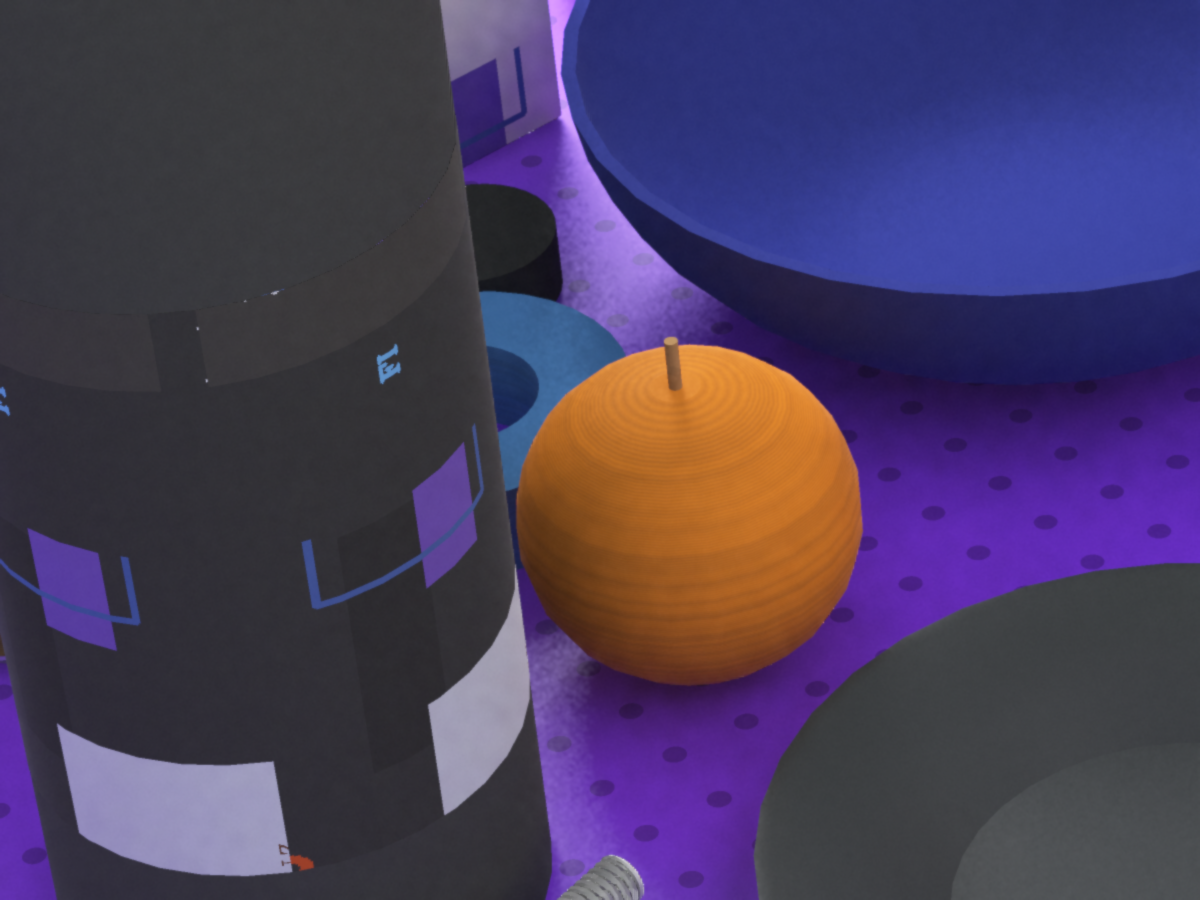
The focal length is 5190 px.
<question>Tell me the distance between the surface at (1165, 447) and the surface at (365, 553). Give it in cm.</question>
<answer>22.3 cm.</answer>
<question>Calculate the distance from the surface at (1041, 348) to the surface at (958, 725). Give it in cm.</question>
<answer>8.4 cm.</answer>
<question>quick check: the surface at (164, 843) or the surface at (1165, 447) closer to cam?</question>
<answer>The surface at (164, 843).</answer>
<question>What's the distance from my viewpoint to the surface at (1041, 348) (cm)?</question>
<answer>96.8 cm.</answer>
<question>I want to know how far the surface at (958, 725) is from the camera. Give it in cm.</question>
<answer>92.2 cm.</answer>
<question>What's the camera's distance to the surface at (1001, 293) (cm)?</question>
<answer>95.6 cm.</answer>
